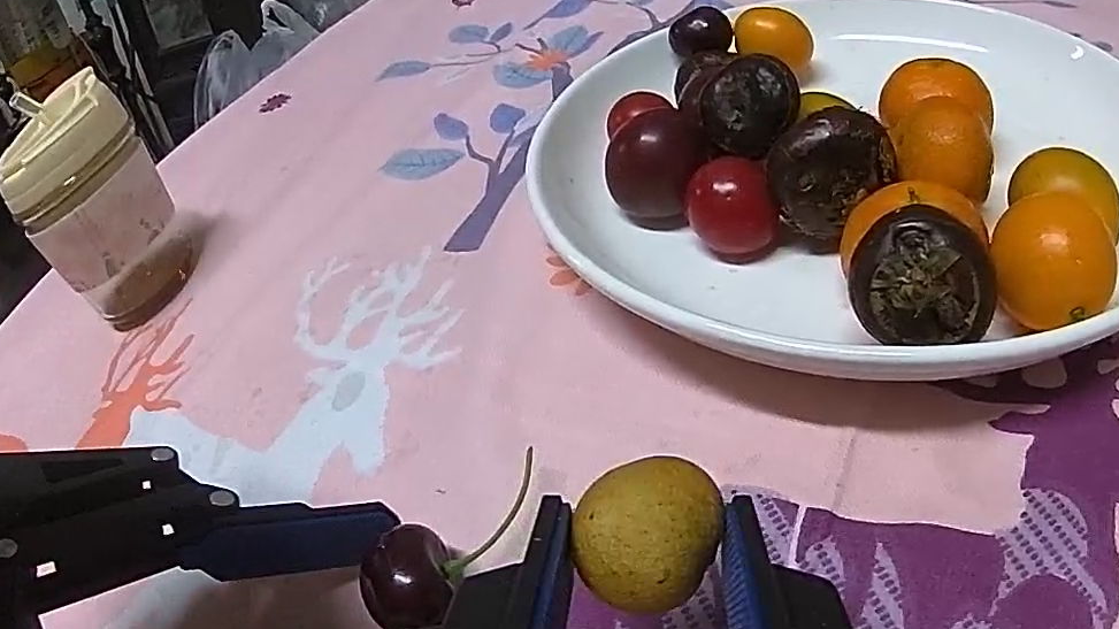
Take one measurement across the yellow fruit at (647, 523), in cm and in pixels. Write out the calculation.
True size ≈ 2.7 cm
Edges: (647, 457), (647, 615)
Apparent size = 615 - 457 = 158 px
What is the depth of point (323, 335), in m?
0.26
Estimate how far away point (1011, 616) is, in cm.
13.8
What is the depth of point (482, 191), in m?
0.31
